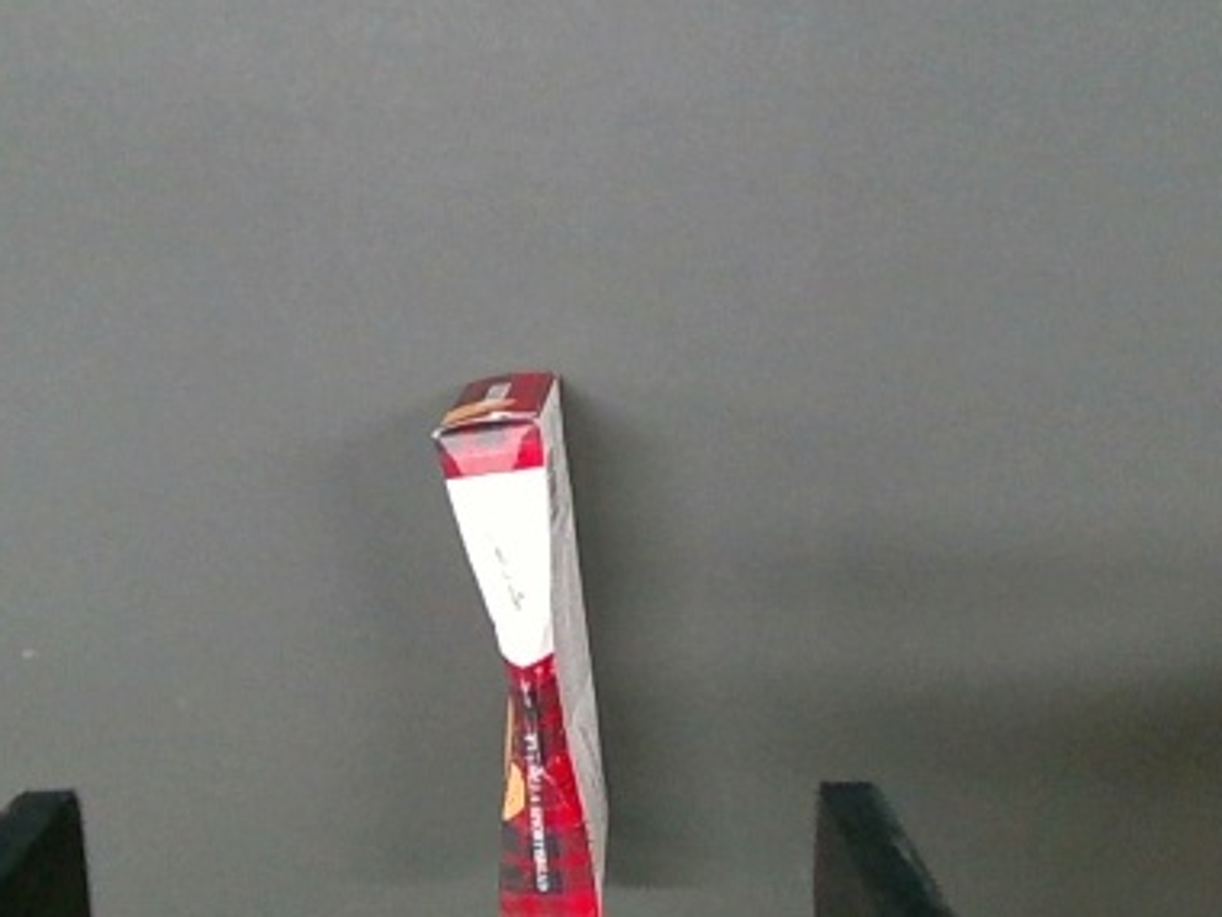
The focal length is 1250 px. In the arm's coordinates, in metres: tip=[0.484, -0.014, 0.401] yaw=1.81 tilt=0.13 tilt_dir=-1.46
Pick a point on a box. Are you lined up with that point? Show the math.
Box: at (500, 439)
Spot straight below the gripper: (616, 384)
Error right in the image ≈ -0.033 m
Error up in the image ≈ -0.002 m
Image right, in the arm's axes = (cos(yaw), sin(yaw)) = (cos(1.81), sin(1.81)) = (-0.237, 0.972)
Image up, in the arm's axes = (-sin(yaw), cos(yaw)) = (-0.972, -0.237)
Move = error right × image right + error up × image up = -0.033 × (-0.237, 0.972) + (-0.002) × (-0.972, -0.237) = (0.010, -0.032) m
Goal = tip + move = (0.484, -0.014) + (0.010, -0.032) = (0.494, -0.046) m
Length of the move = √(0.010² + (-0.032)²) = 0.034 m
Lined up (within 0.02 m)? 0.034 ≥ 0.02, so no
